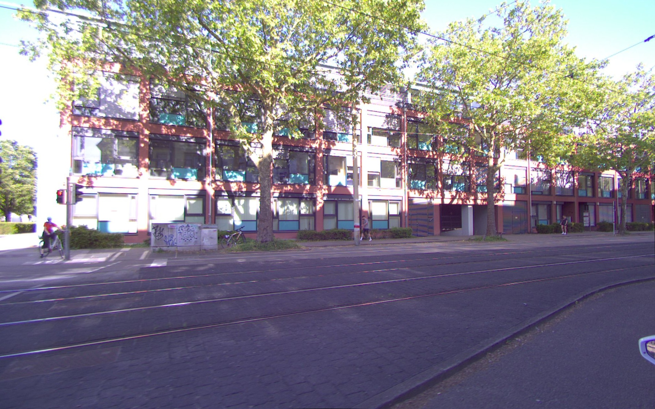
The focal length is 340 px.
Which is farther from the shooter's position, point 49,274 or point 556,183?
point 556,183

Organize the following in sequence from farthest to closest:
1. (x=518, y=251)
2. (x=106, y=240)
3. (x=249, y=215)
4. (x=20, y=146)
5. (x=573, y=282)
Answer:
(x=20, y=146)
(x=249, y=215)
(x=106, y=240)
(x=518, y=251)
(x=573, y=282)

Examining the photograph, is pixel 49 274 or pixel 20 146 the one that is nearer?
pixel 49 274

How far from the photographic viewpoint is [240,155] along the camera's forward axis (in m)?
26.8

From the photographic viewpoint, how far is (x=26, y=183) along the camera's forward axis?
132ft

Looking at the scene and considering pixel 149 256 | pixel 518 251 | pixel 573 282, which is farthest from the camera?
pixel 149 256

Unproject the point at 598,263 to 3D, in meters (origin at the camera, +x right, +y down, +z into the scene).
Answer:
(7.42, 1.49, 9.26)

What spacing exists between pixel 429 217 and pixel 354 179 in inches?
418

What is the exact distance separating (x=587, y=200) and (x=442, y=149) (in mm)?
21186

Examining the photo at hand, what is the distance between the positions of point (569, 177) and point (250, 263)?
39.3m

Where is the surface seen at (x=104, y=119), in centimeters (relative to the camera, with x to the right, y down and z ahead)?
(-1281, -478, 1909)

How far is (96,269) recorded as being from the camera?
961 centimetres

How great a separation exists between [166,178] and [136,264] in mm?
10432

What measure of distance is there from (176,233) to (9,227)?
2573 centimetres

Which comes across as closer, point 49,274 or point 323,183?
point 49,274

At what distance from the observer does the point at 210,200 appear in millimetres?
21331

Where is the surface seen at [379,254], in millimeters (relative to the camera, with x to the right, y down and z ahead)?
(1772, 1665, 12147)

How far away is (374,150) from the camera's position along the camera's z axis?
86.9ft

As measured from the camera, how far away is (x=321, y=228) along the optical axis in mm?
22886

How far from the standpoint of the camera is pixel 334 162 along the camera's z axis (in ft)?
88.7

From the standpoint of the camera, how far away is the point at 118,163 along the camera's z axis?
1988cm

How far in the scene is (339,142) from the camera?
2516 cm

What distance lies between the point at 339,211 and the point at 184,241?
1195cm
